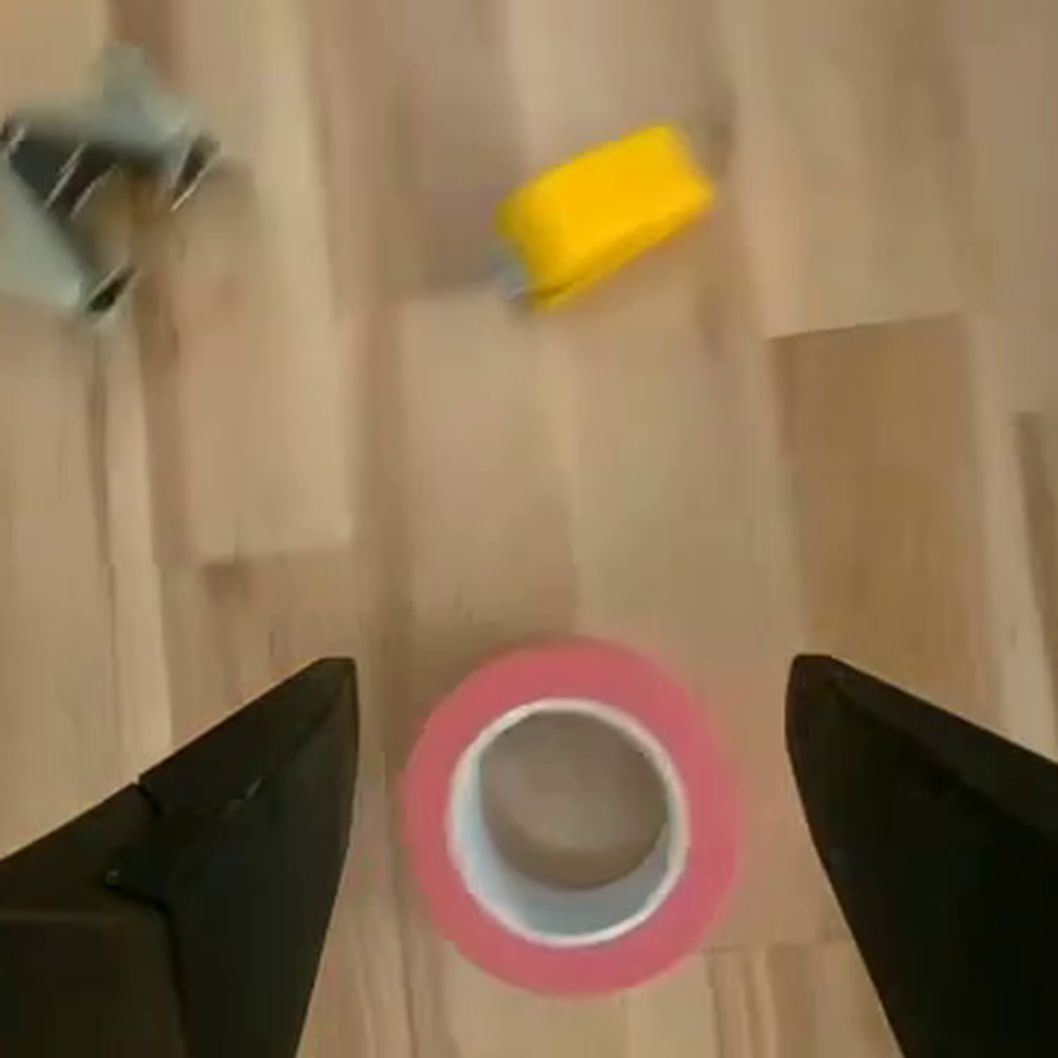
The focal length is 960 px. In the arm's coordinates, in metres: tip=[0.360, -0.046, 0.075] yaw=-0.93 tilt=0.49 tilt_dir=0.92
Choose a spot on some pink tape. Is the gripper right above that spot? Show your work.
Pink tape: at (574, 941)
Spot straight below the gripper: (607, 670)
Error right in the picture ≈ -0.006 m
Error up in the picture ≈ -0.048 m
Picture right, in the arm's axes = (cos(yaw), sin(yaw)) = (cos(-0.93), sin(-0.93)) = (0.598, -0.802)
Picture up, in the arm's axes = (-sin(yaw), cos(yaw)) = (0.802, 0.598)
Move = error right × picture right + error up × picture up = -0.006 × (0.598, -0.802) + (-0.048) × (0.802, 0.598) = (-0.042, -0.024) m
New position = tip + move = (0.360, -0.046) + (-0.042, -0.024) = (0.318, -0.070) m
Length of the move = √((-0.042)² + (-0.024)²) = 0.048 m
Lined up (within 0.02 m)? 0.048 ≥ 0.02, so no
